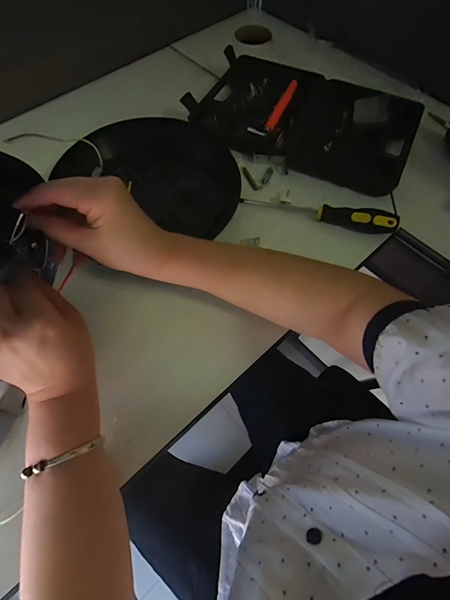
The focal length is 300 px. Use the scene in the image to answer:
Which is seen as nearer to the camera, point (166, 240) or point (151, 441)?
point (166, 240)

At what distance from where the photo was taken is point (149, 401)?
0.33m

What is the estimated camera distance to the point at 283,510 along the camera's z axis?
0.26m

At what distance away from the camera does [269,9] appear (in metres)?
0.68

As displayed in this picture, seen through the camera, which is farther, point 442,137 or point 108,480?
point 442,137

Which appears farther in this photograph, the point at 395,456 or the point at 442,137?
the point at 442,137

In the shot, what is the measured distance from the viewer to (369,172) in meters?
0.45

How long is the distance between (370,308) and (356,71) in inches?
20.29

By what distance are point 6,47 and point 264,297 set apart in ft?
2.19

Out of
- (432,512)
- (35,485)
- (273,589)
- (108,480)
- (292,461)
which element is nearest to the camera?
(432,512)

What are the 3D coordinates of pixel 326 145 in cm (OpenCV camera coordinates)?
(16.2, -24.9, 47.6)

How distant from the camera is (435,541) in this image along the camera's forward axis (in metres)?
0.18

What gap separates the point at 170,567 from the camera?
1.501ft

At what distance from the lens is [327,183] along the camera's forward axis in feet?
1.47

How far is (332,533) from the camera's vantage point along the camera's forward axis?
0.734 ft

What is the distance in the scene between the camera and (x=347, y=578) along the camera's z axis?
19.9 centimetres

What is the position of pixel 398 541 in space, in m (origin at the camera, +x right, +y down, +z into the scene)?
(0.112, 0.156, 0.191)

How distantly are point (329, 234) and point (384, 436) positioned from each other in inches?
10.59

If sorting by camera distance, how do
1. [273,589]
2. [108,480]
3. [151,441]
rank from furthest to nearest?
[151,441], [108,480], [273,589]

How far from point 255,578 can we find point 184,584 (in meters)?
0.32

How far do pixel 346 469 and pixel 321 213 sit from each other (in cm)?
31.1

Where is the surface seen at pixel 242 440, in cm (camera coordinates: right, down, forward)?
(4.0, 31.5, 66.6)

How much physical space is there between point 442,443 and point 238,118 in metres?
0.50
